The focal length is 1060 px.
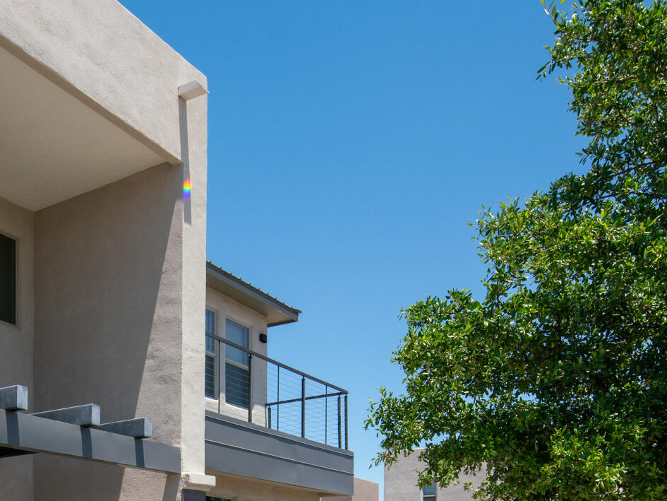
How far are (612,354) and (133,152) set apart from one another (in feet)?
21.5

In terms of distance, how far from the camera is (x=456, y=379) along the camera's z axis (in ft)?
32.7

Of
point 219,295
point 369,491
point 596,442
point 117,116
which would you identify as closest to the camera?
point 596,442

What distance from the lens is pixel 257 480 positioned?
673 inches

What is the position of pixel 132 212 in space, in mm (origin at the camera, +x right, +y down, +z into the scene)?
(-2709, -517, 14079)

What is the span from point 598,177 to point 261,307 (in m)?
10.6

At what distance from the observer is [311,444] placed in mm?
18552

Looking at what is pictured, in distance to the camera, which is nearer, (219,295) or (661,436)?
(661,436)

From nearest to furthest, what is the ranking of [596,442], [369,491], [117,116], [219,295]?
1. [596,442]
2. [117,116]
3. [219,295]
4. [369,491]

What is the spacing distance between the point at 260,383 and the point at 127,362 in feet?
21.1

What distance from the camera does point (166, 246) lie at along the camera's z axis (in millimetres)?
13692

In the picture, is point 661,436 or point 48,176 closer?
point 661,436

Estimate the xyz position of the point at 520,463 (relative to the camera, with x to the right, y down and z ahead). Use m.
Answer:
(1.57, 1.84, 9.53)

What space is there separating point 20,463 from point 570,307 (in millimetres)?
7911

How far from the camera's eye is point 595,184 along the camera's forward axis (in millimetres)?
10549

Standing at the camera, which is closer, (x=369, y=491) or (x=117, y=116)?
(x=117, y=116)

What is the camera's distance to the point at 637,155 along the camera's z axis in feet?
33.7

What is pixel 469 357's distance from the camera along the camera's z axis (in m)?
9.87

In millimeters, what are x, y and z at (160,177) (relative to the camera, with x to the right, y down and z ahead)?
(-2279, -959, 13823)

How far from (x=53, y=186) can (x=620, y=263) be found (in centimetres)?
796

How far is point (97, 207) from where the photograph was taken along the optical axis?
14402 mm

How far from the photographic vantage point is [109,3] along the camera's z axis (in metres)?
12.8

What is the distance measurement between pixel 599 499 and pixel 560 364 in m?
1.16
